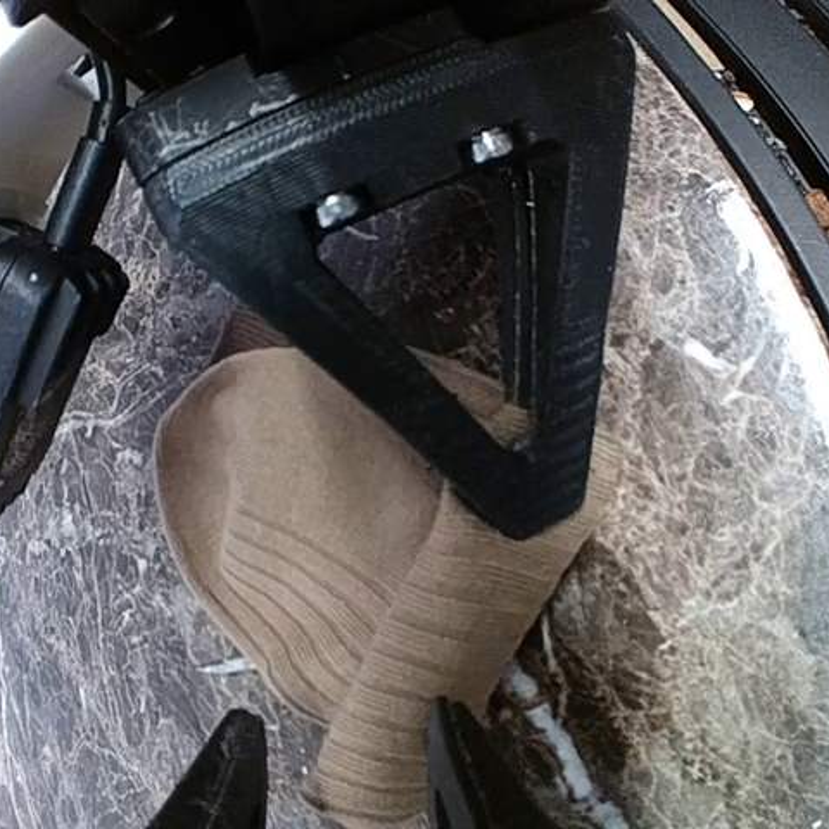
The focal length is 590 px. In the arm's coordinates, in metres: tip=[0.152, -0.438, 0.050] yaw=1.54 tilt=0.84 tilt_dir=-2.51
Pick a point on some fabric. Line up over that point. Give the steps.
Fabric: at (379, 556)
Going straight down, the gripper lands at: (391, 704)
Error right in the image ≈ -0.011 m
Error up in the image ≈ 0.028 m
Image right, in the arm's axes = (cos(yaw), sin(yaw)) = (cos(1.54), sin(1.54)) = (0.031, 1.000)
Image up, in the arm's axes = (-sin(yaw), cos(yaw)) = (-1.000, 0.031)
Move = error right × image right + error up × image up = -0.011 × (0.031, 1.000) + 0.028 × (-1.000, 0.031) = (-0.028, -0.010) m
Target = tip + move = (0.152, -0.438) + (-0.028, -0.010) = (0.124, -0.448) m
Length of the move = √((-0.028)² + (-0.010)²) = 0.030 m
Lined up before the move (within 0.02 m)? 0.030 ≥ 0.02, so no
